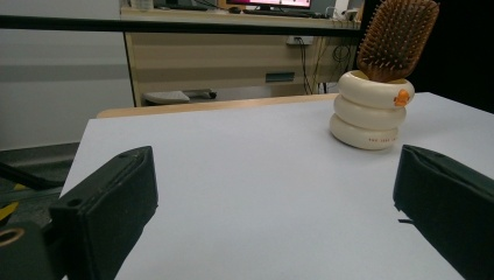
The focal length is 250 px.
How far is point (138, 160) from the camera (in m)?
0.081
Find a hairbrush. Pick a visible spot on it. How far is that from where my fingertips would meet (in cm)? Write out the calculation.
Where the fingertips would meet: pixel (269, 156), depth ≈ 11.4 cm
Hairbrush: pixel (402, 23), depth ≈ 35.4 cm
Ahead = object depth - fingertip depth = 35.4 - 11.4 = 24.0 cm
Right of the fingertips ≈ 20.9 cm
Down from the fingertips ≈ -17.1 cm
Straight-line distance = √(ahead² + right² + down²) = √(24.0² + 20.9² + (-17.1)²) = 36.1 cm
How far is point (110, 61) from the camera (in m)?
1.240
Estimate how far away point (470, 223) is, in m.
0.065
